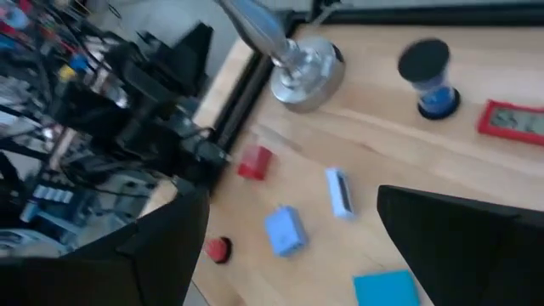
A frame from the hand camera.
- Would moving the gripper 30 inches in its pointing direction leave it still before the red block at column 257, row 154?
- no
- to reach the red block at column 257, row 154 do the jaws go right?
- no
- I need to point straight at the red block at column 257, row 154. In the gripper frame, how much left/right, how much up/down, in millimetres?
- left: 34 millimetres, down: 114 millimetres
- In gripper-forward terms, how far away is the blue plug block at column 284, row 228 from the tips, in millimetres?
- 226 millimetres
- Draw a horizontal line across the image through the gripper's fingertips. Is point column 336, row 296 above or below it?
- below
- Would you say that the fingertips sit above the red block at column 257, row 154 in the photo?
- no
